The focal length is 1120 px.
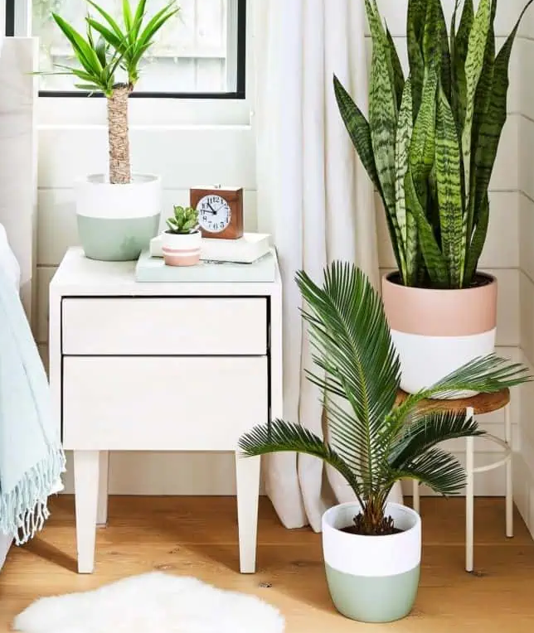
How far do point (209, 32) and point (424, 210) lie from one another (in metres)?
0.87

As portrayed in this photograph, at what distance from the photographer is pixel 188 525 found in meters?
2.80

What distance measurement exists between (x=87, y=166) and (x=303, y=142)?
0.57 m

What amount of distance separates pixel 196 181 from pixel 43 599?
3.62 feet

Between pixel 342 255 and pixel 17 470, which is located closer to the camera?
pixel 17 470

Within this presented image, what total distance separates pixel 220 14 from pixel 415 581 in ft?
5.08

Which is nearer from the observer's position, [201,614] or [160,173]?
[201,614]

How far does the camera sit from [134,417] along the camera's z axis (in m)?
2.44

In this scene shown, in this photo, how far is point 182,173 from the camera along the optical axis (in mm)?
2867

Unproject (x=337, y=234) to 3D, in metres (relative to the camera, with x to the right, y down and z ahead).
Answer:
(0.17, -0.20, 2.71)

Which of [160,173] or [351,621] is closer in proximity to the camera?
[351,621]

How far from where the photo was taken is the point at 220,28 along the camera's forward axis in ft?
9.72

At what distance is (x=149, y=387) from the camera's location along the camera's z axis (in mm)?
2429

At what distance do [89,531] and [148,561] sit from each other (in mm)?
169

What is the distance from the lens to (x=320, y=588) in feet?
8.14

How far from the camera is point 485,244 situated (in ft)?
9.44

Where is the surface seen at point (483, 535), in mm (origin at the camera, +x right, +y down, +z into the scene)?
(528, 534, 2760)

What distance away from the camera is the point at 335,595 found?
7.70 ft

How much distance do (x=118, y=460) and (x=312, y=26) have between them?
4.03ft

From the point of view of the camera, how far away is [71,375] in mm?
2410

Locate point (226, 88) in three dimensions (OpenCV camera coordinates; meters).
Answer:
(-0.11, -0.62, 3.00)
